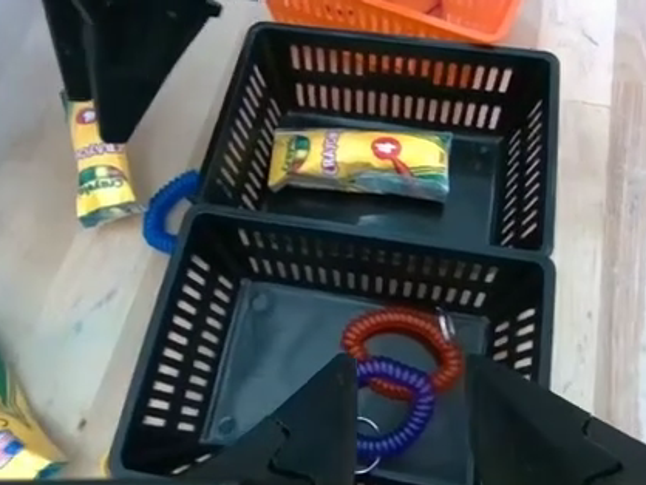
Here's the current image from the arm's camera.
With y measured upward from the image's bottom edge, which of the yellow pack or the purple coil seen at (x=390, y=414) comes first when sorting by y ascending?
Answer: the purple coil
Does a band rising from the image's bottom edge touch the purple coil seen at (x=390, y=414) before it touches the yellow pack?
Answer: yes
